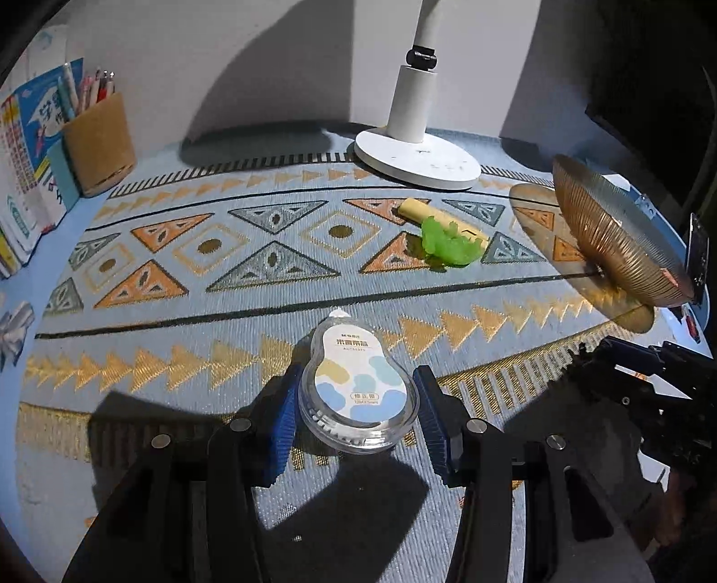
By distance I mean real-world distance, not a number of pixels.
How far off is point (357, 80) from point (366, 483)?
423 millimetres

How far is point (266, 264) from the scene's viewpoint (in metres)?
0.177

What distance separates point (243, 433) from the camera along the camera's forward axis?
6.7 cm

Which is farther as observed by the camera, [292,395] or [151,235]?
[151,235]

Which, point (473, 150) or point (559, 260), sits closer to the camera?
point (559, 260)

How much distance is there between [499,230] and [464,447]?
22.7 cm

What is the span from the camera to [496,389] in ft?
0.450

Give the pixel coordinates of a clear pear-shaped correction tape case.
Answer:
(358,388)

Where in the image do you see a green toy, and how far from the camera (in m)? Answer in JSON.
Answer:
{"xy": [448, 245], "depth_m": 0.184}

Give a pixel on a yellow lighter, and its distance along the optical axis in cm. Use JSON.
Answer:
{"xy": [444, 220], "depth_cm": 21.2}

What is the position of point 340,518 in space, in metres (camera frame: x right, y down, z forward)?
(-0.008, 0.097, 0.090)

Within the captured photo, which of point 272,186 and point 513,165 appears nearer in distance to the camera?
point 272,186

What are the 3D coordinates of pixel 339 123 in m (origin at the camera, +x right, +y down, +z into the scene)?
(-0.027, -0.243, 0.348)

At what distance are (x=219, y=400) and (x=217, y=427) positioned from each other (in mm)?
14

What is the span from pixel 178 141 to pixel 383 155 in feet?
0.965

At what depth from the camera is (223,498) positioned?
0.044m

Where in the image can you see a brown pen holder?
(99, 143)

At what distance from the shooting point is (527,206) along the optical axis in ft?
0.953

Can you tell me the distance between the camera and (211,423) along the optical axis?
109 millimetres

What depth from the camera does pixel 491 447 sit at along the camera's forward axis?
0.203 ft

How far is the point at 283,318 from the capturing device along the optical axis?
0.152m
